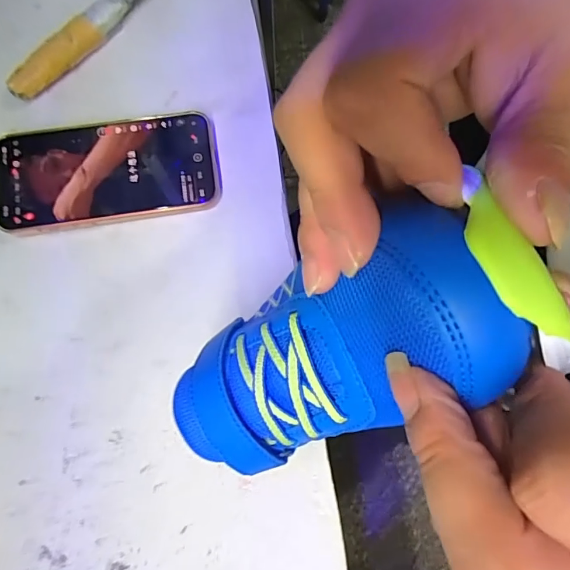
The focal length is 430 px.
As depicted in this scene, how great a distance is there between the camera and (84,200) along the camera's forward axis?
318mm

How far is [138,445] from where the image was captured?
304mm

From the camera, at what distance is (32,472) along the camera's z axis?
30.0 cm

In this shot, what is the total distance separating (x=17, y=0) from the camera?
36.4 centimetres

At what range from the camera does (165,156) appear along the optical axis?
1.069 ft

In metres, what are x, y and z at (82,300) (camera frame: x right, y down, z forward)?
(-0.150, 0.011, 0.320)

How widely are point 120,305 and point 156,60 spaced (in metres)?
0.21

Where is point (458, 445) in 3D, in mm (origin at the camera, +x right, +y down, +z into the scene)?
(42, 39, 107)

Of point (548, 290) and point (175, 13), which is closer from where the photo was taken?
point (548, 290)

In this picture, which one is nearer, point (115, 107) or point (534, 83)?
point (534, 83)

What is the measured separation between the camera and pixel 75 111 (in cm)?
33.8

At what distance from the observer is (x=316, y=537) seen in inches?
11.65

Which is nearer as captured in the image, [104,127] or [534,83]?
[534,83]

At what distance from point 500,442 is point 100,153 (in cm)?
31.8

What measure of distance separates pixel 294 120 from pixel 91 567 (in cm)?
31.5

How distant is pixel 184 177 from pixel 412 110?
248 millimetres

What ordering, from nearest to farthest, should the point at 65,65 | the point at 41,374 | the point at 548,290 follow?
the point at 548,290 < the point at 41,374 < the point at 65,65

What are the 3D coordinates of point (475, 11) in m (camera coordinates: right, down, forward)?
(0.046, -0.066, 0.101)

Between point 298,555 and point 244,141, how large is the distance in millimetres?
299

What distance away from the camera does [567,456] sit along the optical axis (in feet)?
0.30

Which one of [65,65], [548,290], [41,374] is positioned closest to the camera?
[548,290]

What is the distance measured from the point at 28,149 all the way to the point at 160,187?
106 millimetres

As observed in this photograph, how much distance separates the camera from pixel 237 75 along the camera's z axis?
358 millimetres
